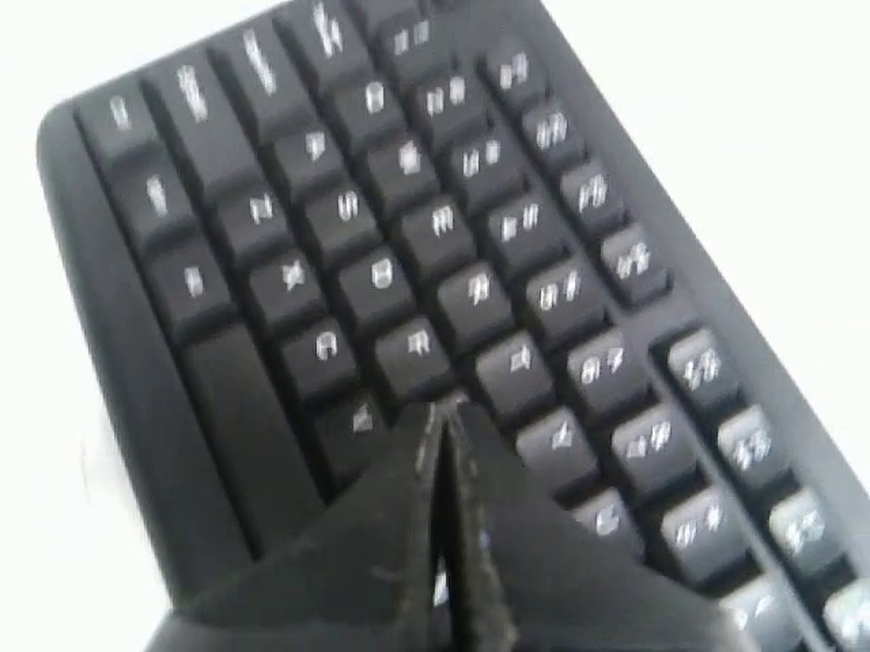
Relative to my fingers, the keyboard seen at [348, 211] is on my left.
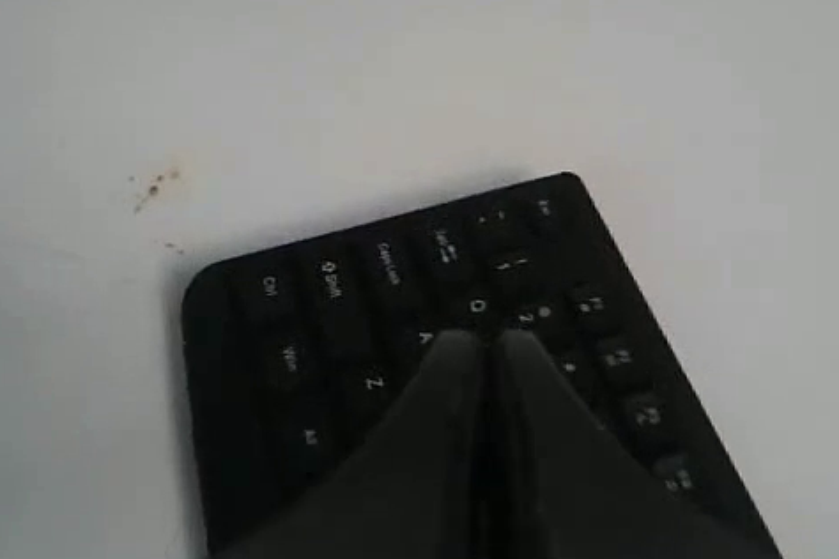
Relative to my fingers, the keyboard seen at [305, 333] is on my left.
